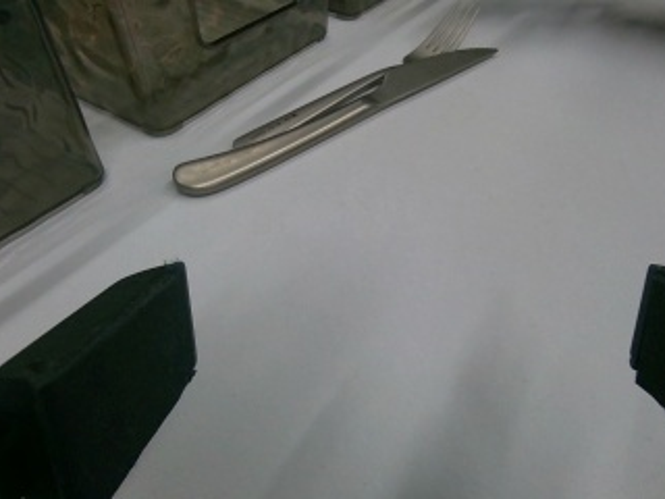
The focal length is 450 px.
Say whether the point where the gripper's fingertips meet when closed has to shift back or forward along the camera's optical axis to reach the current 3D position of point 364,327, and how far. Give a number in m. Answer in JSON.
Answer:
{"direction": "forward", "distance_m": 0.049}

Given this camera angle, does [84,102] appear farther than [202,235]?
Yes

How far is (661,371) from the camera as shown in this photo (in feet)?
0.244

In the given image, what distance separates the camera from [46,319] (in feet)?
0.528

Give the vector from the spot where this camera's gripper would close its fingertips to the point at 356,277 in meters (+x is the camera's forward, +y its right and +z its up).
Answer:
(0.063, -0.010, -0.003)

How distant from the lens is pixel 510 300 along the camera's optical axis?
6.68 inches

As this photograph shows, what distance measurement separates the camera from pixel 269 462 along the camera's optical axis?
0.431 feet

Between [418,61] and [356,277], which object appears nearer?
[356,277]

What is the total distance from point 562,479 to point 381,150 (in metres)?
0.160

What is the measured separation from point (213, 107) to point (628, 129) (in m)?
0.237

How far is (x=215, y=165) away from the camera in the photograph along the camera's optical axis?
0.677ft

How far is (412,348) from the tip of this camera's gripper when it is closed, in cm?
5.2

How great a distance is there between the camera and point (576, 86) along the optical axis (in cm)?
27.9

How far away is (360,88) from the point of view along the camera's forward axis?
257 mm

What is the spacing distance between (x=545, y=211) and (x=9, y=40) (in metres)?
0.214

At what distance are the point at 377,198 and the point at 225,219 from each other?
6.7 centimetres

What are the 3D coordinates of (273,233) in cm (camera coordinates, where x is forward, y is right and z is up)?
(18.9, -2.4, 0.6)

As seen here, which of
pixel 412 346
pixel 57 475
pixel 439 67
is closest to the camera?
pixel 57 475

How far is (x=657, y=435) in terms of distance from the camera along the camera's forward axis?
0.136 metres

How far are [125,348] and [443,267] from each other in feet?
0.445

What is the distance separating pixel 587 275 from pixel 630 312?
21mm

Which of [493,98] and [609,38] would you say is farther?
[609,38]

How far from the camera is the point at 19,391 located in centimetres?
5.3

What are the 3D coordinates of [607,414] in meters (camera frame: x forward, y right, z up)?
(0.140, 0.091, -0.055)

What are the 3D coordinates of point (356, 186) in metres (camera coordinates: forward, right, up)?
(0.210, 0.012, 0.029)

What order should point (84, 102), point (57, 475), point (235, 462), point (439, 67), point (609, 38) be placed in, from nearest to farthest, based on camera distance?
1. point (57, 475)
2. point (235, 462)
3. point (84, 102)
4. point (439, 67)
5. point (609, 38)

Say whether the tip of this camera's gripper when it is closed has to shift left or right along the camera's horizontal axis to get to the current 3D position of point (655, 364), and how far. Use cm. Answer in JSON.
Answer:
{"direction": "right", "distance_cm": 3.8}
